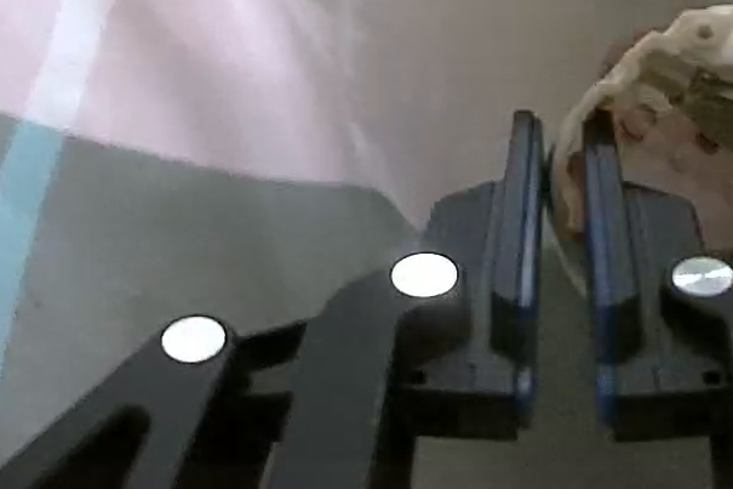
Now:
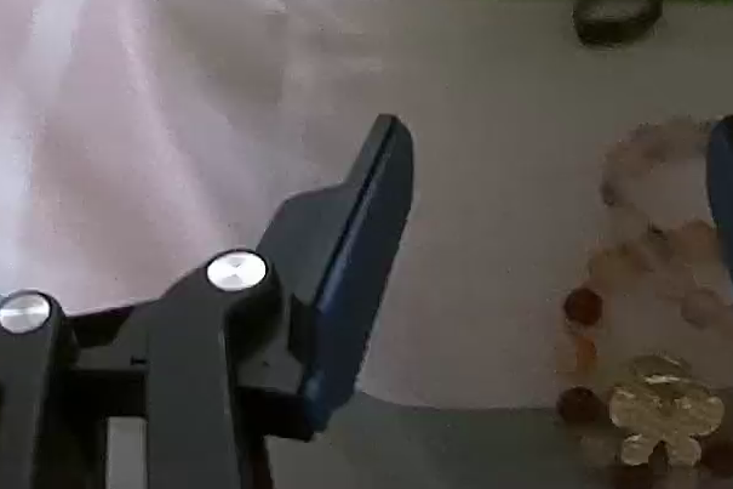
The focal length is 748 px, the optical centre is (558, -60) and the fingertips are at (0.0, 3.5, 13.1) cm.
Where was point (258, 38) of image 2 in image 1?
out of view
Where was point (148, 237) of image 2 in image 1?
[218, 83]
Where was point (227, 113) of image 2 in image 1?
out of view
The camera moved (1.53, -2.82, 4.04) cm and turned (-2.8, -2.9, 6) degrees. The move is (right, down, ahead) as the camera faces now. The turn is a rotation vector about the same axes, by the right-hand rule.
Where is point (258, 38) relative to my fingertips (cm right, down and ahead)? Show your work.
In image 1: out of view, so can't triangulate
Depth by eye ≈ 16.4 cm
Right of the camera ≈ -7.0 cm
Down from the camera ≈ 2.3 cm
From the fingertips = (right, down, depth) − fingertips = (-7.0, 2.3, 16.4) − (0.0, 3.5, 13.1) = (-7.0, -1.2, 3.3) cm
Would the fingertips close on that exact spot? no
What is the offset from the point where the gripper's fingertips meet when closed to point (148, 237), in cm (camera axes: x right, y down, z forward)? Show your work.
In image 1: (218, 83)
Lens distortion: too large to triangulate
Depth by eye ≈ 13.6 cm
Right of the camera ≈ -9.0 cm
Down from the camera ≈ 6.5 cm
From the fingertips = (right, down, depth) − fingertips = (-9.0, 6.5, 13.6) − (0.0, 3.5, 13.1) = (-9.0, 3.0, 0.5) cm
Would the fingertips close on that exact spot? no
